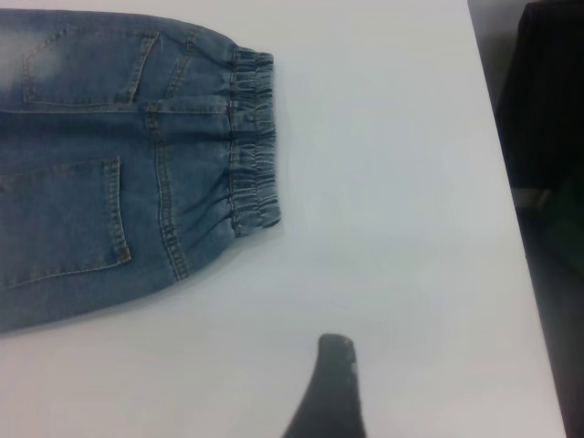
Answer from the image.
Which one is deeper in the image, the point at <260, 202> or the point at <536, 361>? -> the point at <260, 202>
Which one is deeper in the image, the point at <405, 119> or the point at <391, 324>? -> the point at <405, 119>
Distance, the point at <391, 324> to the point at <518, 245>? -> 130 millimeters
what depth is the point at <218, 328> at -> 419 millimeters
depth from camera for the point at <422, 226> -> 465 millimeters
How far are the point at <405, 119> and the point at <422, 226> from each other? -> 120 millimeters
